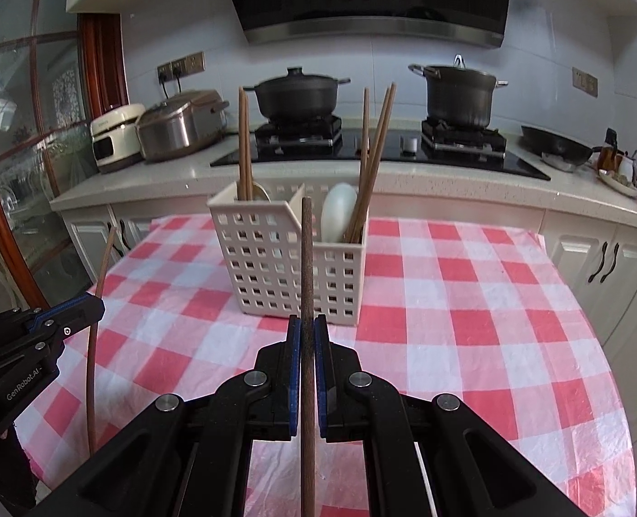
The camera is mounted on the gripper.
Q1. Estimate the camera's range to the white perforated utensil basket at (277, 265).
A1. Approx. 10.9 in.

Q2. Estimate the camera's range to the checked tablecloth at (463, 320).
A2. Approx. 11.7 in.

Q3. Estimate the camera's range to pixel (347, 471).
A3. Approx. 6.8 in.

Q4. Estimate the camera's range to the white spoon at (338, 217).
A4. Approx. 11.1 in.

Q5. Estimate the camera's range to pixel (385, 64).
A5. Approx. 32.0 in.

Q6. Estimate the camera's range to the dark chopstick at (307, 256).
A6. Approx. 6.2 in.

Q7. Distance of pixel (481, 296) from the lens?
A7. Approx. 12.8 in.

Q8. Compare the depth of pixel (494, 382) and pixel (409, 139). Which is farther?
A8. Pixel (409, 139).

